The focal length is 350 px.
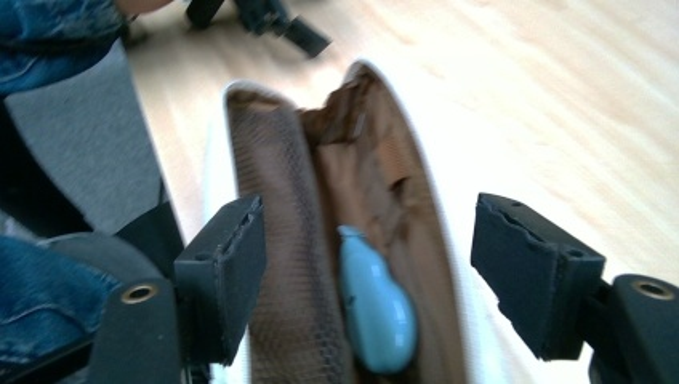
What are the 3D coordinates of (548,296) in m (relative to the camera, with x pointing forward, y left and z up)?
(0.069, -0.042, -0.021)

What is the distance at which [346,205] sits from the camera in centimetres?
25.1

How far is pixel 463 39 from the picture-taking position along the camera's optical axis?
33.6cm

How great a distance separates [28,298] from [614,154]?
422 mm

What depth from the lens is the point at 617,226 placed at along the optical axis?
0.243 meters

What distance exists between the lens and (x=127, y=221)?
95.6cm

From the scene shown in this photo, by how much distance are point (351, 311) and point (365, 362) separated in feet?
0.090

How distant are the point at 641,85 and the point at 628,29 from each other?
0.075 m

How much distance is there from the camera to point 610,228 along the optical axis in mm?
242

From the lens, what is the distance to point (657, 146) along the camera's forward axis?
0.895 feet

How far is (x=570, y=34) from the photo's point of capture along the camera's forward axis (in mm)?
335

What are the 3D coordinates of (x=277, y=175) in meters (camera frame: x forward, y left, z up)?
(0.199, 0.035, 0.009)

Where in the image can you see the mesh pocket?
(281, 264)

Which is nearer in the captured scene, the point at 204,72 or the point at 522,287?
the point at 522,287

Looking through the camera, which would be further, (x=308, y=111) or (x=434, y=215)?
(x=308, y=111)

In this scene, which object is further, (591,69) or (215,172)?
(591,69)

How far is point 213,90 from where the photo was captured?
317 millimetres

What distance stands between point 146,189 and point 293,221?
969 mm
